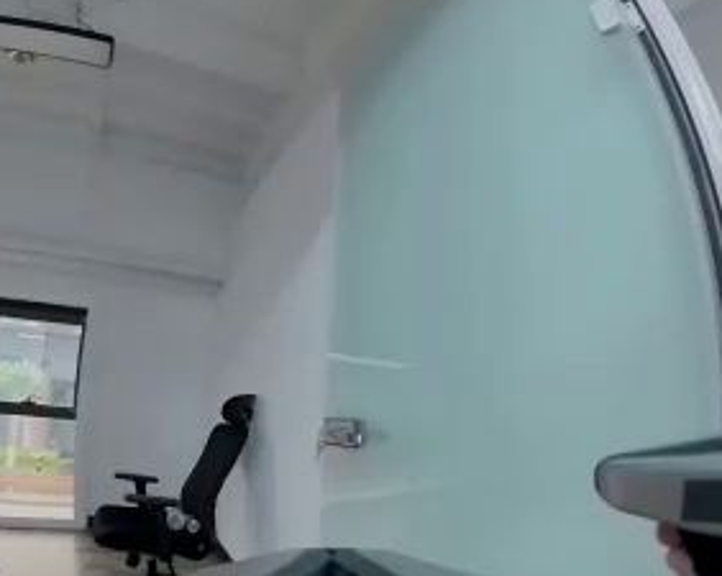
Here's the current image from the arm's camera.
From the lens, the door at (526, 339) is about 0.62 m away.
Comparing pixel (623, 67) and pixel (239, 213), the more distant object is pixel (239, 213).
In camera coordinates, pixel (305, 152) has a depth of 1.94 m.
